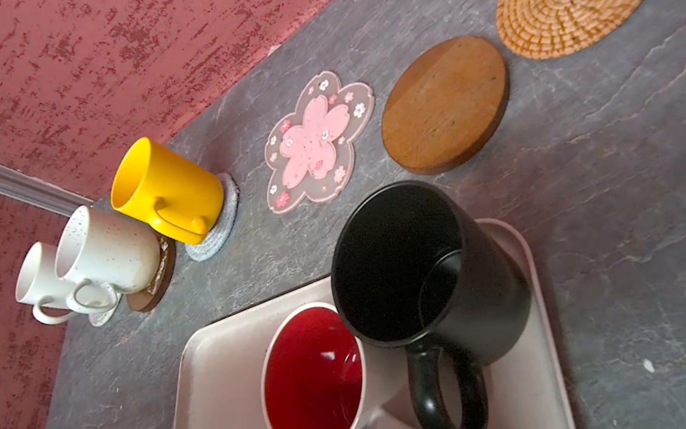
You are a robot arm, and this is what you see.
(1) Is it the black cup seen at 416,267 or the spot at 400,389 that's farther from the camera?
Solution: Of the black cup seen at 416,267 and the spot at 400,389, the more distant from the viewpoint is the black cup seen at 416,267.
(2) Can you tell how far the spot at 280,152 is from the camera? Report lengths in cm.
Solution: Relative to the camera, the spot at 280,152 sits at a depth of 48.1 centimetres.
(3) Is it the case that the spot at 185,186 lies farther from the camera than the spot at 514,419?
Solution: yes
